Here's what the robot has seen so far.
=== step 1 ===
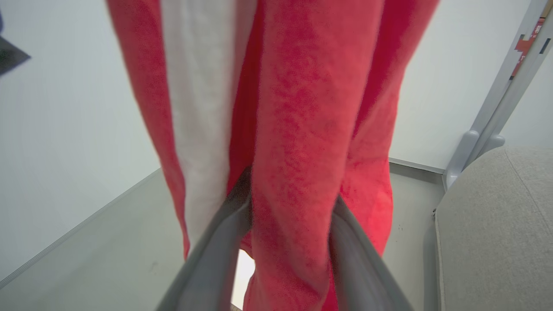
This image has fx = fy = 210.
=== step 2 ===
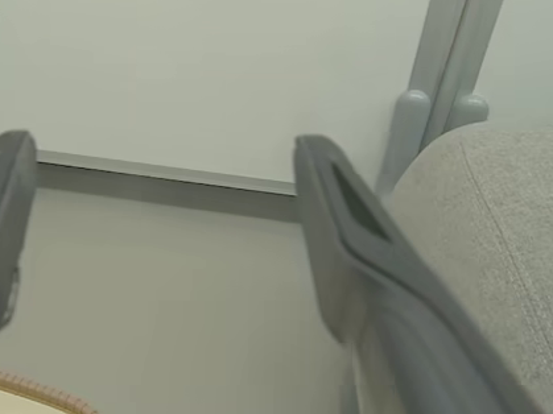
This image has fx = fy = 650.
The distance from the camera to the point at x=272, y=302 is 82.7 cm.
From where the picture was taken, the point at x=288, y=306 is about 82.4 cm away.
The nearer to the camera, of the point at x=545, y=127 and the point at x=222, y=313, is the point at x=545, y=127.
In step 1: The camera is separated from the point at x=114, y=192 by 64.5 cm.
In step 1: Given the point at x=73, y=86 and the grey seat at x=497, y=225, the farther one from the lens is the point at x=73, y=86.
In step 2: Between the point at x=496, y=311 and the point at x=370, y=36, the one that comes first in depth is the point at x=496, y=311.
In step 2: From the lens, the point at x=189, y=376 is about 72.0 cm away.
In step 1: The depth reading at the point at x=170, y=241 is 61.6 cm.
